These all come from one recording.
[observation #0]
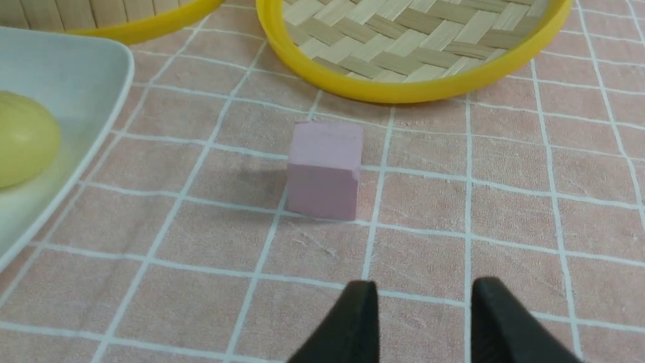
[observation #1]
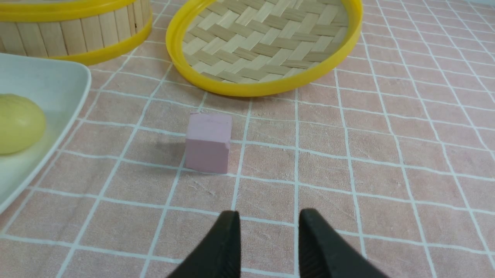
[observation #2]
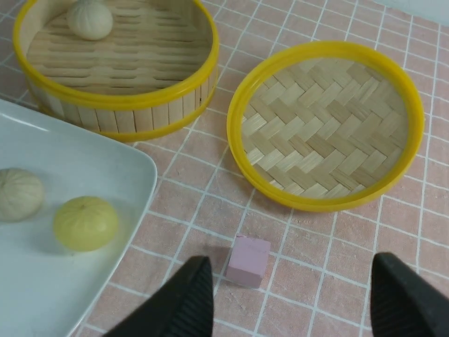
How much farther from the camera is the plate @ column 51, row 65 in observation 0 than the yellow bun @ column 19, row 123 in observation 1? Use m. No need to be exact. 0.08
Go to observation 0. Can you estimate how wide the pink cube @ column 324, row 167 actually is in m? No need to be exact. 0.03
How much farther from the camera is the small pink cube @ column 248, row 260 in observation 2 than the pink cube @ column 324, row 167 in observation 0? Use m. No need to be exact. 0.13
